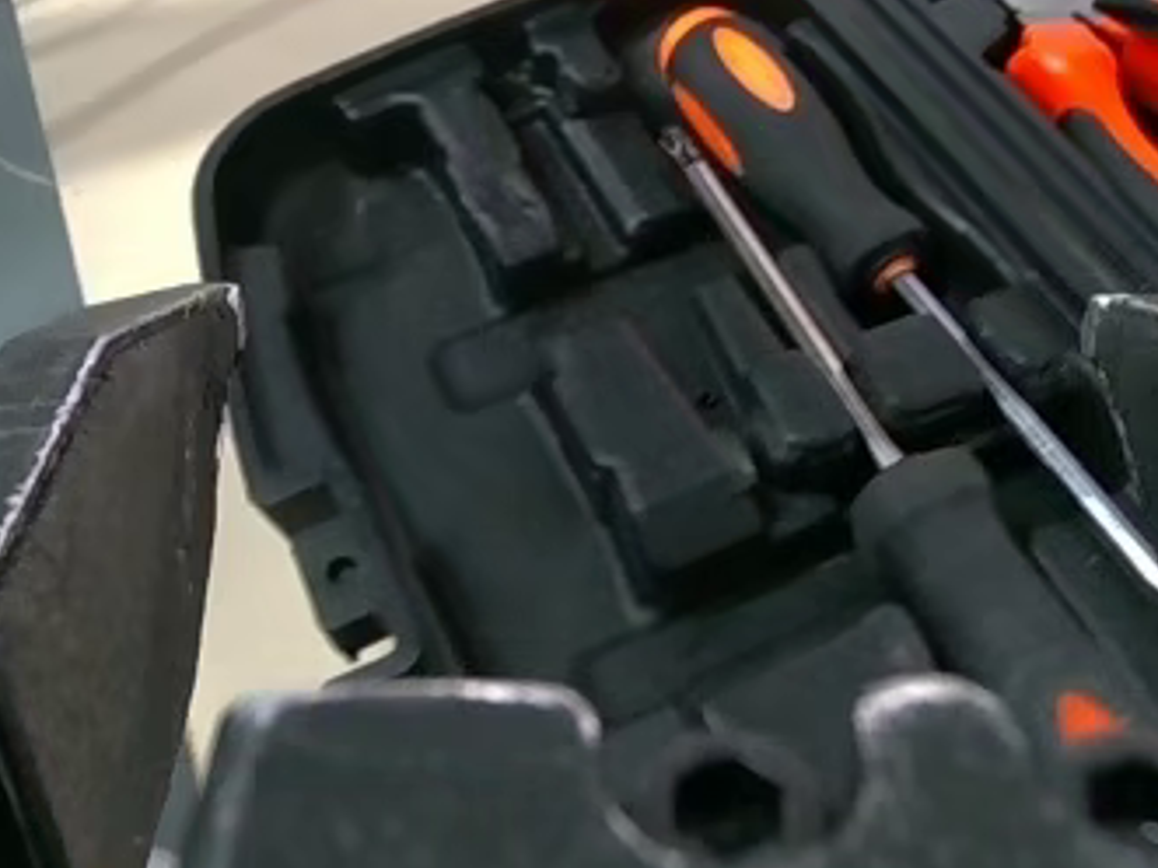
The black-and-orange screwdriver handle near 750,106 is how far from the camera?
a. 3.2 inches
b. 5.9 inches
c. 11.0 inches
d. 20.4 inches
c
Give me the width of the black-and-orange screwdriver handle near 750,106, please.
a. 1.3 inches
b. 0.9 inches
b
